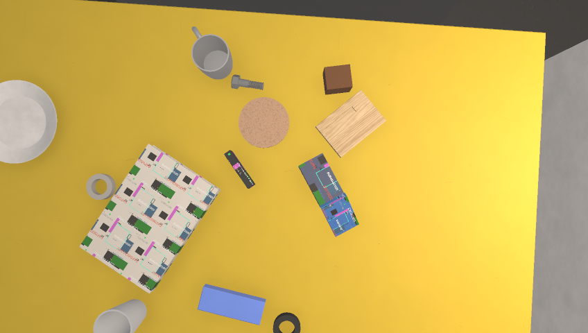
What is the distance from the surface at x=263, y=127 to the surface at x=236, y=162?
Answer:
9.5 centimetres
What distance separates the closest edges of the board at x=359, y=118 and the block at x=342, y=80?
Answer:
1.2 centimetres
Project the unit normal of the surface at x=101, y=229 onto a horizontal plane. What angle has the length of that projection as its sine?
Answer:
0°
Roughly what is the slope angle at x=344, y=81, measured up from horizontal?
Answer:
0°
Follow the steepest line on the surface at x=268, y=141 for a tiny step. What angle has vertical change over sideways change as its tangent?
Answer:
0°
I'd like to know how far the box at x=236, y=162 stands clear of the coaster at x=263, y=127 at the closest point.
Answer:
3.5 centimetres
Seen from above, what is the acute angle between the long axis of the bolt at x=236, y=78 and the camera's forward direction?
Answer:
80°
